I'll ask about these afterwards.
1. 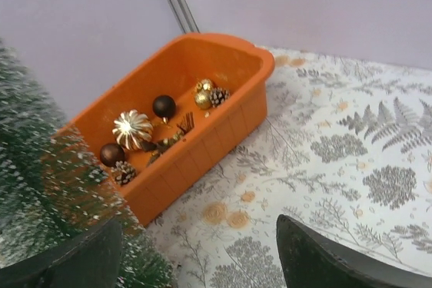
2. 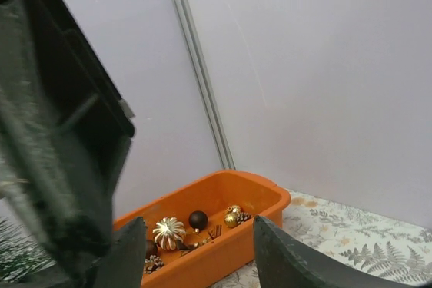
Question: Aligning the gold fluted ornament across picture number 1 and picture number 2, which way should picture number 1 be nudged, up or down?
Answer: down

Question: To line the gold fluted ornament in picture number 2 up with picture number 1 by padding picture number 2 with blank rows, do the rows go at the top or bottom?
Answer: bottom

